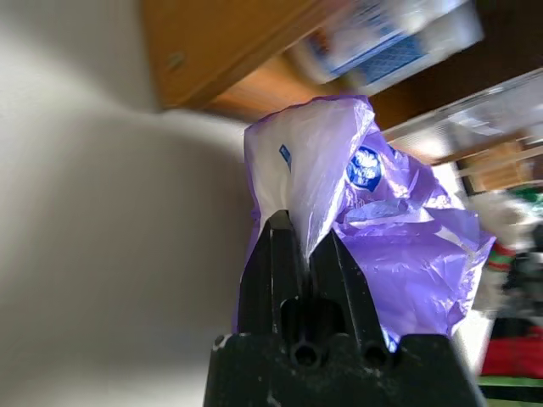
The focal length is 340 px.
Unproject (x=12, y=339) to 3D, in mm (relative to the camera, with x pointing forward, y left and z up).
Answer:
(99, 79, -41)

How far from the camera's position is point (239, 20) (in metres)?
0.131

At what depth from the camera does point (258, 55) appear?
0.133 meters

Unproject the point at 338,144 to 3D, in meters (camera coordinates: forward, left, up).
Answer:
(0.091, -0.018, 0.016)

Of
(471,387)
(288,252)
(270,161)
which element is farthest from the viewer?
(270,161)

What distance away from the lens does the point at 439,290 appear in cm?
12.0

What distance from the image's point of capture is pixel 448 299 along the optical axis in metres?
0.120

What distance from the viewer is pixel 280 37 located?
125 mm

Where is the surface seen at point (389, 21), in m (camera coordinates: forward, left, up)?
(0.189, -0.067, 0.104)

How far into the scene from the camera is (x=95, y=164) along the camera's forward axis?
0.135m

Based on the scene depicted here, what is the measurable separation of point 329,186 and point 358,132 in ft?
0.061

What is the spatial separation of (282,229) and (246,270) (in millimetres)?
15

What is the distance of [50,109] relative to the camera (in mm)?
127

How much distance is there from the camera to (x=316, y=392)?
0.054m

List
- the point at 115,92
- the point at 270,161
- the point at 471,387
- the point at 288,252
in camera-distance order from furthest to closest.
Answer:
the point at 115,92 → the point at 270,161 → the point at 288,252 → the point at 471,387

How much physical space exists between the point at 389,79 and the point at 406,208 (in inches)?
5.14

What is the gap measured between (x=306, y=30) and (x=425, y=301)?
0.107m

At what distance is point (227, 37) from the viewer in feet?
0.445

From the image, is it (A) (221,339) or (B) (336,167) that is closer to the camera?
(A) (221,339)

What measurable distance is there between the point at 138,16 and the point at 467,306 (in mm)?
205

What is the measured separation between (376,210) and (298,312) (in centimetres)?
6.6
